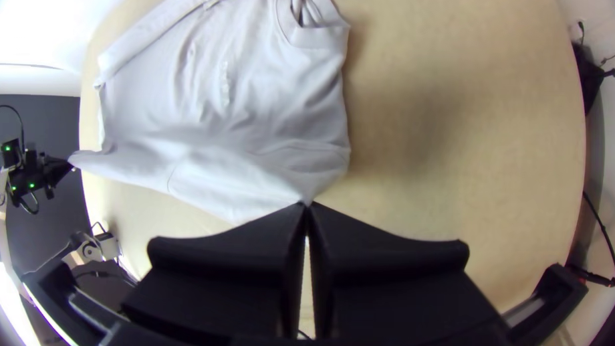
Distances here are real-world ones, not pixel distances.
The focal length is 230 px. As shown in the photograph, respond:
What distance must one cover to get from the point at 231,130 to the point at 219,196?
0.078 metres

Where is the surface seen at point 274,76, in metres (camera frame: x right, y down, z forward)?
(-0.034, -0.096, 0.215)

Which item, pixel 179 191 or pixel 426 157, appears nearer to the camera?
pixel 426 157

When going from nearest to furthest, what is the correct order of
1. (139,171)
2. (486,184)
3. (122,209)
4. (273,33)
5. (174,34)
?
1. (486,184)
2. (273,33)
3. (174,34)
4. (139,171)
5. (122,209)

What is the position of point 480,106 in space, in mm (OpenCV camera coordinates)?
(167, -58, 167)

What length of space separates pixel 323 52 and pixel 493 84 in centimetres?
17.7

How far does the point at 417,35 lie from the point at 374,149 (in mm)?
124

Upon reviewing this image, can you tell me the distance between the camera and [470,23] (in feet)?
0.500

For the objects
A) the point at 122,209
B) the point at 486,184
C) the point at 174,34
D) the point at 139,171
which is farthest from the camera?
the point at 122,209

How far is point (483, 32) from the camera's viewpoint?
0.149 m

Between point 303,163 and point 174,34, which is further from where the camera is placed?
point 174,34

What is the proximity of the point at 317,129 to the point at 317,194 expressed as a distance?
61mm

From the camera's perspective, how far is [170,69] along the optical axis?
0.907 ft

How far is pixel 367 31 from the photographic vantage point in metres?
0.191

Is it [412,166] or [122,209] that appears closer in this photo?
[412,166]

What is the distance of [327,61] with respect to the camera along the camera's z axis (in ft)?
0.646

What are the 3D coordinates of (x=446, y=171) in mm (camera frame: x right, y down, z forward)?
(131, 2, 190)

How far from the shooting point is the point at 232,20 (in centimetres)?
23.1

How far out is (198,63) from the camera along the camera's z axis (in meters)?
0.258

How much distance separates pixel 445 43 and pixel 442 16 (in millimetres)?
32

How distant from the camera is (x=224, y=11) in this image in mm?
234

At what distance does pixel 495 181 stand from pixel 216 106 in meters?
0.316

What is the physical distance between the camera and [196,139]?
0.859ft
